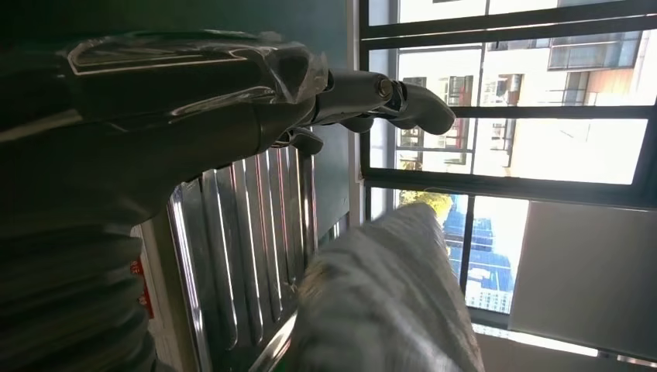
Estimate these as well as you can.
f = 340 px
larger camera distance the spot at (552, 218) or the spot at (158, 245) - the spot at (552, 218)
the spot at (176, 311) z distance from camera - 0.258 metres
straight-line distance the spot at (158, 245) to the spot at (176, 311) - 0.057 metres
